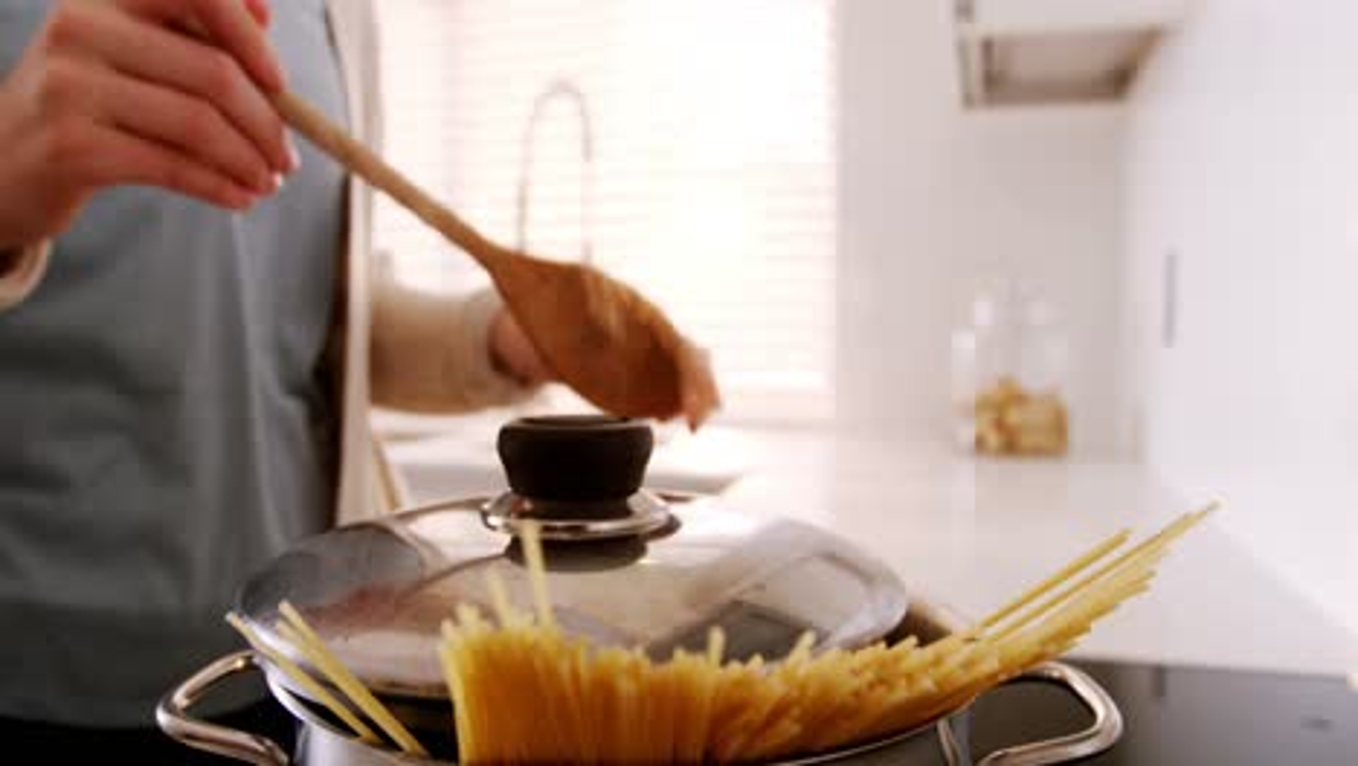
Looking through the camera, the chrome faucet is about 69.9 in away.
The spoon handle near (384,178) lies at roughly 24.5 in from the camera.
